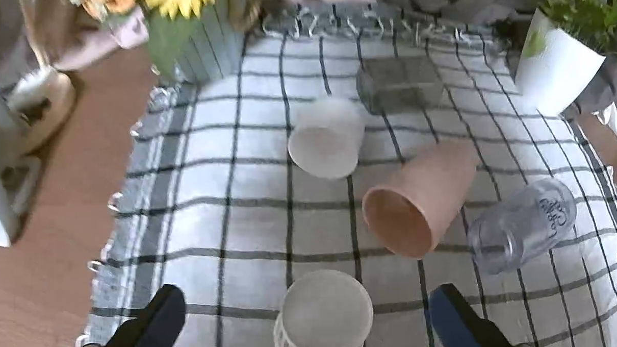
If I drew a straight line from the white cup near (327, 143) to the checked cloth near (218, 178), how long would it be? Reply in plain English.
Between the white cup near (327, 143) and the checked cloth, the distance is 12.1 cm.
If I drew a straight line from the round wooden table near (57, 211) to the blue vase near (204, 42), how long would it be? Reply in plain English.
Between the round wooden table and the blue vase, the distance is 28.4 cm.
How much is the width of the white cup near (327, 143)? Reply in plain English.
The white cup near (327, 143) has a width of 6.6 cm.
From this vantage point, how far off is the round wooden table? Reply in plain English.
The round wooden table has a depth from the camera of 29.9 cm.
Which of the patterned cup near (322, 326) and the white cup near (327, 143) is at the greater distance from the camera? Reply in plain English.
Between the patterned cup near (322, 326) and the white cup near (327, 143), the more distant from the lens is the white cup.
